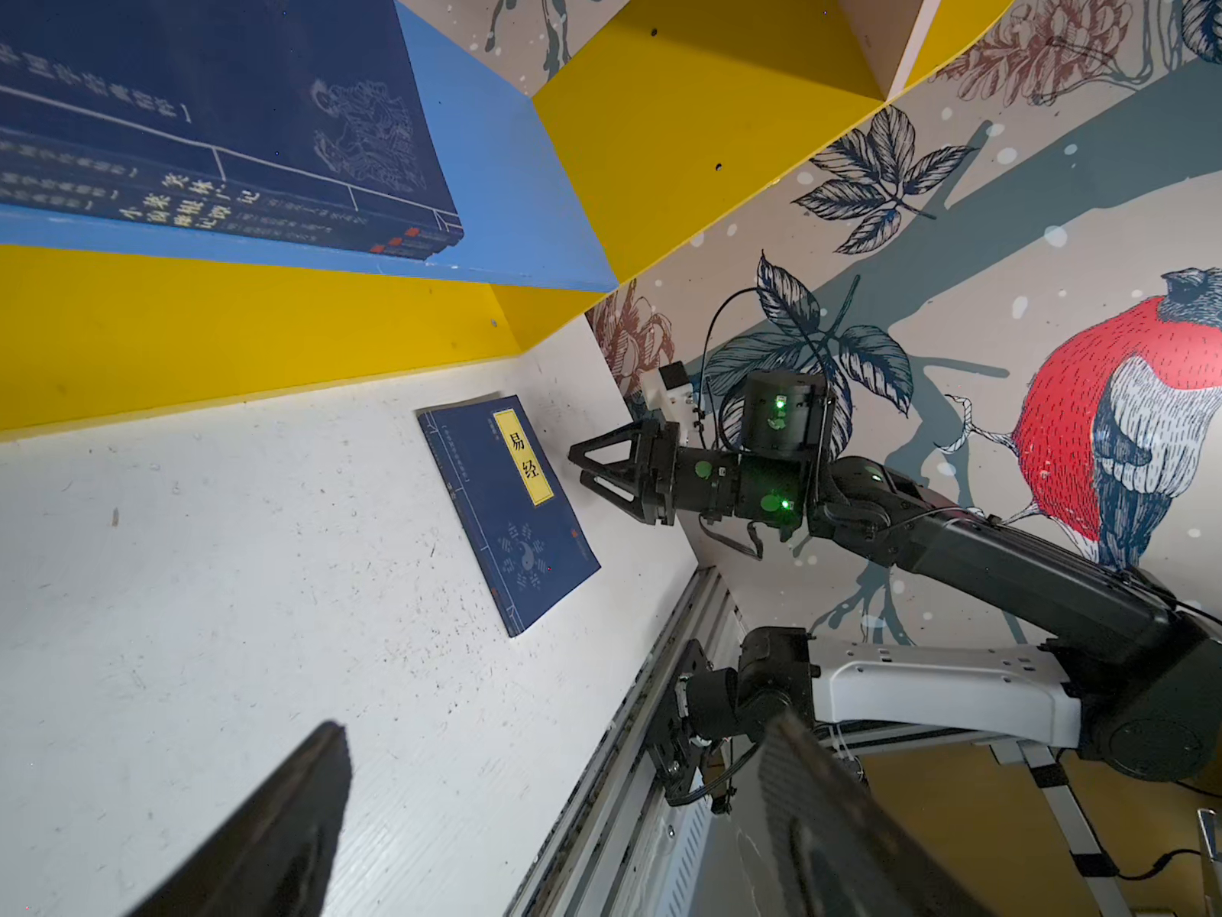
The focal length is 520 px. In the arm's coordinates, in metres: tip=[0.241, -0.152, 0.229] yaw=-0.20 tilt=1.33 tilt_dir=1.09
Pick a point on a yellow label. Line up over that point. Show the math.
Yellow label: at (519, 444)
Spot straight below the gripper: (117, 857)
Offset right in the image ≈ 0.183 m
Offset up in the image ≈ 0.317 m
Image right, in the arm's axes = (cos(yaw), sin(yaw)) = (cos(-0.20), sin(-0.20)) = (0.980, -0.199)
Image up, in the arm's axes = (-sin(yaw), cos(yaw)) = (0.199, 0.980)
Move = offset right × image right + offset up × image up = 0.183 × (0.980, -0.199) + 0.317 × (0.199, 0.980) = (0.242, 0.274) m
Target = tip + move = (0.241, -0.152) + (0.242, 0.274) = (0.483, 0.122) m
Length of the move = √(0.242² + 0.274²) = 0.366 m
Lined up to begin with (within 0.02 m)? 0.366 ≥ 0.02, so no
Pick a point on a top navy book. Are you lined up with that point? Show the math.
Top navy book: at (264, 93)
Spot straight below the gripper: (117, 857)
Offset right in the image ≈ -0.100 m (measured in the arm's xy plane; from this camera angle, the point appears right of the landing spot)
Offset up in the image ≈ 0.173 m
Image right, in the arm's axes = (cos(yaw), sin(yaw)) = (cos(-0.20), sin(-0.20)) = (0.980, -0.199)
Image up, in the arm's axes = (-sin(yaw), cos(yaw)) = (0.199, 0.980)
Move = offset right × image right + offset up × image up = -0.100 × (0.980, -0.199) + 0.173 × (0.199, 0.980) = (-0.064, 0.189) m
Target = tip + move = (0.241, -0.152) + (-0.064, 0.189) = (0.177, 0.037) m
Length of the move = √((-0.064)² + 0.189²) = 0.200 m
Lined up (within 0.02 m)? 0.200 ≥ 0.02, so no
